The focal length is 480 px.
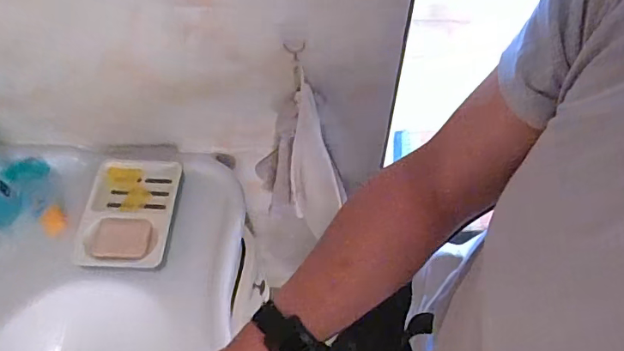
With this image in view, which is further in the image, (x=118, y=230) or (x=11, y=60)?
(x=118, y=230)

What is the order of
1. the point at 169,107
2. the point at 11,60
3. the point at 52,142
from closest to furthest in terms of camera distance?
1. the point at 11,60
2. the point at 169,107
3. the point at 52,142

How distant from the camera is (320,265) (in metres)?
0.425

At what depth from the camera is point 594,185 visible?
0.232 m

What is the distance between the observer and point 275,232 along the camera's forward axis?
1172 mm

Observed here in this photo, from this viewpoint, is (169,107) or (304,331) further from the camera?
(169,107)

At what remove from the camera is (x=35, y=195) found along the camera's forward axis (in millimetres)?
794

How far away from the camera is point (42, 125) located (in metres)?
0.768

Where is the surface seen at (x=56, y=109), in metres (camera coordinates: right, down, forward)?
(-0.375, -0.098, 0.733)

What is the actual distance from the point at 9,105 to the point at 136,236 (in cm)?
26.1

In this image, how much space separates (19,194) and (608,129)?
82.2 centimetres

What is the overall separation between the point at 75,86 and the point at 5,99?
112mm

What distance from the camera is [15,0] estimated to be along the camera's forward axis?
0.562 metres

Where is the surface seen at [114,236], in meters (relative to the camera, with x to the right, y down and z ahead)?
(-0.286, 0.089, 0.725)

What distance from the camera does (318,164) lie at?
2.336 ft

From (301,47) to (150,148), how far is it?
361 millimetres

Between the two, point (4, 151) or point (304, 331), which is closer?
point (304, 331)

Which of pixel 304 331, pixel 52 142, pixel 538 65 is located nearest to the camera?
pixel 538 65

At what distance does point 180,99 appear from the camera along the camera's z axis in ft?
2.314

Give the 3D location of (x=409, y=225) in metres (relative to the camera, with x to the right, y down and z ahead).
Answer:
(0.088, 0.044, 0.420)

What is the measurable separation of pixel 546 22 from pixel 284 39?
1.190 ft

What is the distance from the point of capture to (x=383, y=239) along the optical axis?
1.391 ft

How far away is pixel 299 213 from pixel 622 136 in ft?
2.076
